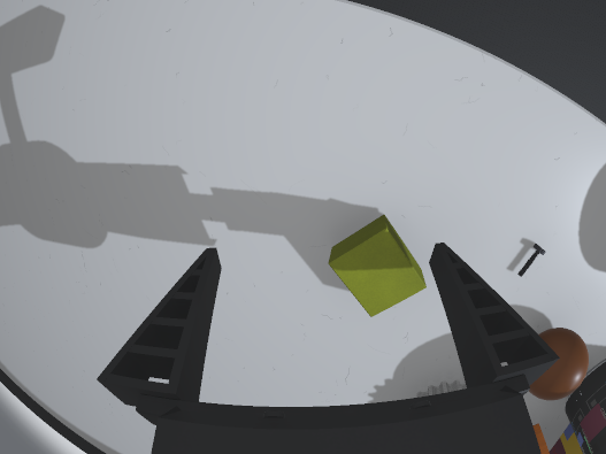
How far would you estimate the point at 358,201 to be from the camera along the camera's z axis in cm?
14.2

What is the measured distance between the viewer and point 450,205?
0.441ft

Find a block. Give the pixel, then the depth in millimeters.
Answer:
(377,267), 132 millimeters

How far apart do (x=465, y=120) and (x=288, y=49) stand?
82mm

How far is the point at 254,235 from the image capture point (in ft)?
0.518

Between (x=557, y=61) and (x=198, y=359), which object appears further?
(x=557, y=61)

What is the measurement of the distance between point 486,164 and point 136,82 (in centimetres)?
17.6

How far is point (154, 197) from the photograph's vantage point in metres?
0.161

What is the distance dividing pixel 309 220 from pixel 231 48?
0.087 m

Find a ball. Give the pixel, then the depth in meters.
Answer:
(565, 368), 0.114 meters

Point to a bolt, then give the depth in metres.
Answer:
(531, 259), 0.131 metres

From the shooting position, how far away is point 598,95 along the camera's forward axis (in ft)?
2.232

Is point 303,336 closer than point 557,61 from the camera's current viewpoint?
Yes

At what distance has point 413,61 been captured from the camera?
115 millimetres

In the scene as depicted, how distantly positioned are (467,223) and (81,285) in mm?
261

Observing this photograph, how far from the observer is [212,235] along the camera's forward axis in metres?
0.163

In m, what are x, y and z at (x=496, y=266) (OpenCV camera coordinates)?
(0.097, 0.021, 0.141)

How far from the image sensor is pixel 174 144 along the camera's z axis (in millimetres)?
148

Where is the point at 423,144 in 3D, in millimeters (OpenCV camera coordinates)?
(52, -35, 127)

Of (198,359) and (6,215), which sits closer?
(198,359)
